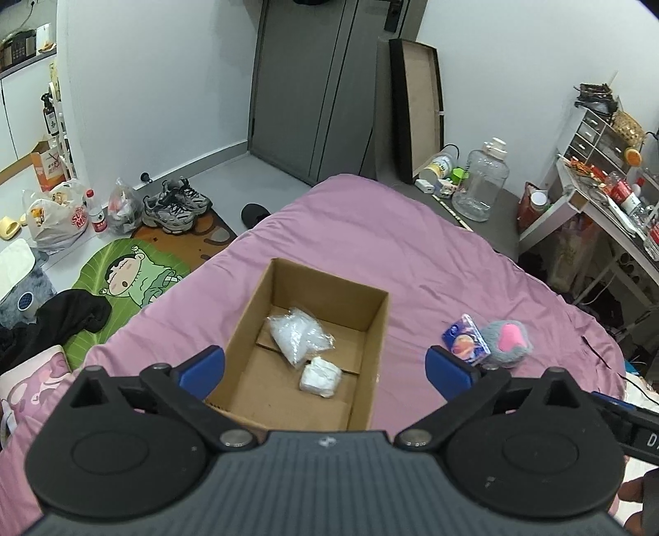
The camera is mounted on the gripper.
(1) If a text caption were centered exactly between the white wrapped packet at pixel (320, 376) and the blue tissue pack at pixel (466, 339), on which side of the caption would the blue tissue pack at pixel (466, 339) be: left or right?
Solution: Right.
(2) If the image is split into two equal columns numbered 0 and 1 from the left, which holds the blue tissue pack at pixel (466, 339), column 0 or column 1?
Solution: Column 1.
